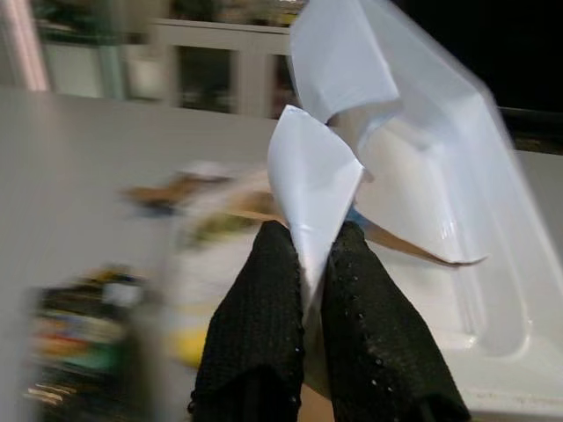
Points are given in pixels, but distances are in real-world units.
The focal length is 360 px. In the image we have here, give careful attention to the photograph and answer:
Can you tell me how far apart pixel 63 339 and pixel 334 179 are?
0.645 ft

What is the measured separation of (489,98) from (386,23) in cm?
8.3

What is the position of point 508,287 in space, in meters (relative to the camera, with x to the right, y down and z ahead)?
(0.102, 0.036, 0.161)

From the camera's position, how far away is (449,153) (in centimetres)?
20.3

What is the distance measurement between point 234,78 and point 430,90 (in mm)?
1100

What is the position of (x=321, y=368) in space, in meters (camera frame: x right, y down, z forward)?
(0.008, 0.033, 0.073)

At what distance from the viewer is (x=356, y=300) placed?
0.205ft

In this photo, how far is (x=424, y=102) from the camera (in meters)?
0.195

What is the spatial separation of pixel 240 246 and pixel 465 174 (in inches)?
6.02

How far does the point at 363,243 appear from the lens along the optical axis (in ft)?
0.251

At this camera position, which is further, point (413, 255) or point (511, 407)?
point (413, 255)

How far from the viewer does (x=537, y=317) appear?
15.0cm

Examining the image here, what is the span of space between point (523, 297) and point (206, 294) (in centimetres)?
17.3

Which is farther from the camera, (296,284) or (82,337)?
(82,337)

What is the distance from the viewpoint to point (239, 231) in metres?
0.273

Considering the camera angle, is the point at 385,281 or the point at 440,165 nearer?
the point at 385,281

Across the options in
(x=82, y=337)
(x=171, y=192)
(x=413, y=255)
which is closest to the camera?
(x=413, y=255)

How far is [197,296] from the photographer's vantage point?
0.232 m

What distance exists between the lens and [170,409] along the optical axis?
19.6 cm

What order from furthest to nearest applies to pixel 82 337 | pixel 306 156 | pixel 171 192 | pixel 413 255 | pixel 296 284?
pixel 171 192 → pixel 82 337 → pixel 413 255 → pixel 306 156 → pixel 296 284

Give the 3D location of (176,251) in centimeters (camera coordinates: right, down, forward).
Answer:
(-9.6, 4.1, 32.4)

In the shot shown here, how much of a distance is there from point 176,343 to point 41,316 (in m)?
0.084

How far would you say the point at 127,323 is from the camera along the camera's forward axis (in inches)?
8.90
